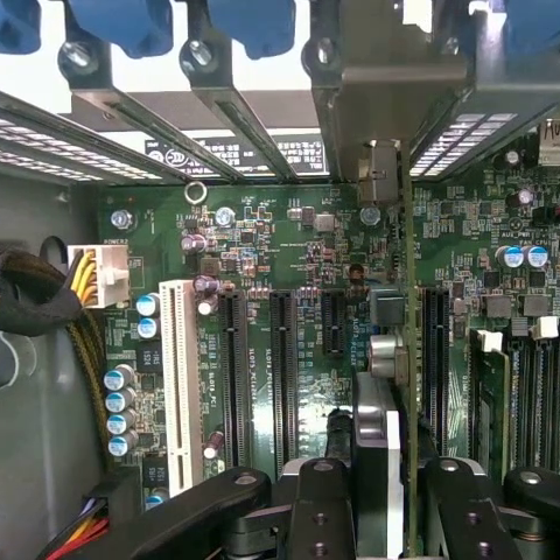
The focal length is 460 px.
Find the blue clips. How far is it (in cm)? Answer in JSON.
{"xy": [252, 23], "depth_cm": 6.6}
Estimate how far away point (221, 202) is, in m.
0.183
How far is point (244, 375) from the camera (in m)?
0.188
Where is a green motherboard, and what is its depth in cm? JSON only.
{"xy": [282, 233], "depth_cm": 18.5}
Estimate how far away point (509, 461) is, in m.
0.187
